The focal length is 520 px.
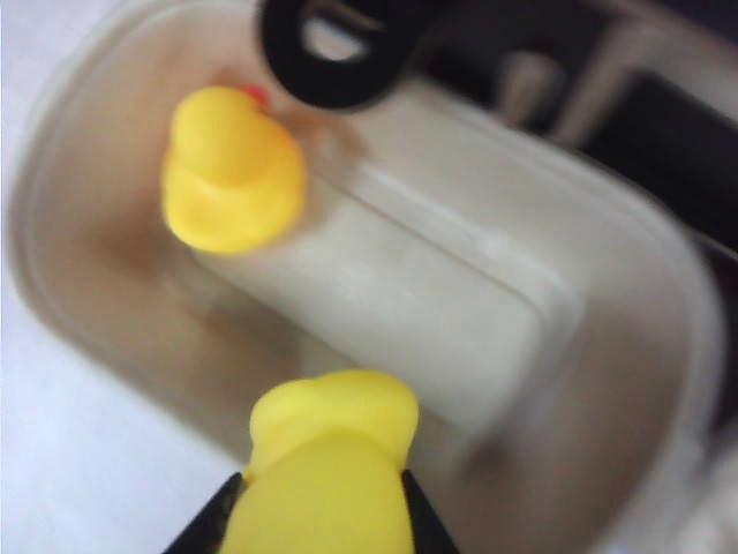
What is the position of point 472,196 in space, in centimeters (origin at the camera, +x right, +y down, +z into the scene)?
(3.1, -2.5, 16.6)

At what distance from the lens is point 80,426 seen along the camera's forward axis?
0.625 feet

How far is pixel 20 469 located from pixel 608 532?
197 millimetres

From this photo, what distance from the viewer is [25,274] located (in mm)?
145

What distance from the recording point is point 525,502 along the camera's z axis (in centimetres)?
15.2

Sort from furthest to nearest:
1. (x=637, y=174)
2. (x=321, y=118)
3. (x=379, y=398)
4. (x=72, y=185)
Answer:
(x=321, y=118)
(x=72, y=185)
(x=637, y=174)
(x=379, y=398)

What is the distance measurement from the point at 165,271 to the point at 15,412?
7.7 centimetres

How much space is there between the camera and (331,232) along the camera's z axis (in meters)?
0.185

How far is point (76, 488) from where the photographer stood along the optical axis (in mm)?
189

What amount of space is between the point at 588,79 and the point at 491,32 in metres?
0.021

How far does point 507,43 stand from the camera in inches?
4.09

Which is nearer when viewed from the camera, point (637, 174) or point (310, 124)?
point (637, 174)

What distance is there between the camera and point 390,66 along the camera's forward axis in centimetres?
10.7

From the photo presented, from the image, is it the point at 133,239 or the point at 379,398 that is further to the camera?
the point at 133,239

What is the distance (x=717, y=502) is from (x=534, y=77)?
10.4 cm

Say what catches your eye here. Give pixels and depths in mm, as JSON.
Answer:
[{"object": "tray", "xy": [69, 335], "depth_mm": 143}, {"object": "yellow duck", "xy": [329, 463], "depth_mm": 78}]

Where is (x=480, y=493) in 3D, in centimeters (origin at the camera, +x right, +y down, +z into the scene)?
(3.3, 7.0, 16.8)

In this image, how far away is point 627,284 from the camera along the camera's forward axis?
0.466 feet
